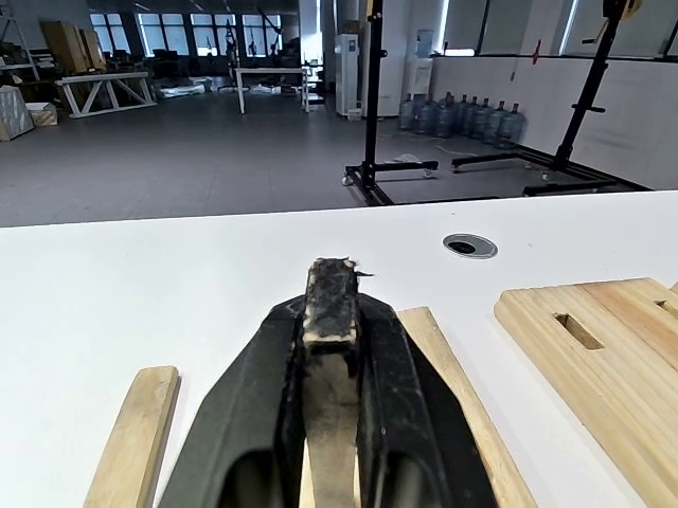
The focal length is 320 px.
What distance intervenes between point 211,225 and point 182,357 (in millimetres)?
214

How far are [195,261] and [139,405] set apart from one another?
0.176 metres

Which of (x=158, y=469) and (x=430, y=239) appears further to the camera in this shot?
(x=430, y=239)

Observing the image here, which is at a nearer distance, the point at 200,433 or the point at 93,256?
the point at 200,433

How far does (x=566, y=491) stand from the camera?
6.42 inches

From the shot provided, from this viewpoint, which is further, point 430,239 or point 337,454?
point 430,239

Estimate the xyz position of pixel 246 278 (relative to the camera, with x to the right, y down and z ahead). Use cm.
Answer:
(-9.0, 0.2, 31.2)

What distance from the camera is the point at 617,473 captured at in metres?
0.169

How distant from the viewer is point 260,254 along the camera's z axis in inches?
13.75

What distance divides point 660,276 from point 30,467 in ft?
1.713

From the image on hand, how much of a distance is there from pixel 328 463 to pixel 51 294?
33.1 centimetres

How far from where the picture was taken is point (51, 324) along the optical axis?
10.22 inches

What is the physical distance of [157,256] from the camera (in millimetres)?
343

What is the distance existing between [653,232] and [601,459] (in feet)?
1.210

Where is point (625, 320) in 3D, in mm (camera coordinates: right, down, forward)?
(202, 30, 227)

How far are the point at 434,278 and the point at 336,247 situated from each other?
11.5 centimetres

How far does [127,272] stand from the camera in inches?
12.52

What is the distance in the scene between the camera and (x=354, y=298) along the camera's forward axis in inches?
2.93

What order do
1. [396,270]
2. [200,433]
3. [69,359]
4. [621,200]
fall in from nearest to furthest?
[200,433] → [69,359] → [396,270] → [621,200]

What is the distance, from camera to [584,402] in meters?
0.189

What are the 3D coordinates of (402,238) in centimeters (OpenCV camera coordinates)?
(7.5, -4.6, 38.1)

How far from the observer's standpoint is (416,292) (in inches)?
11.68

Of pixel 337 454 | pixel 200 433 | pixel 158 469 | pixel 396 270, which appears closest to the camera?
pixel 200 433
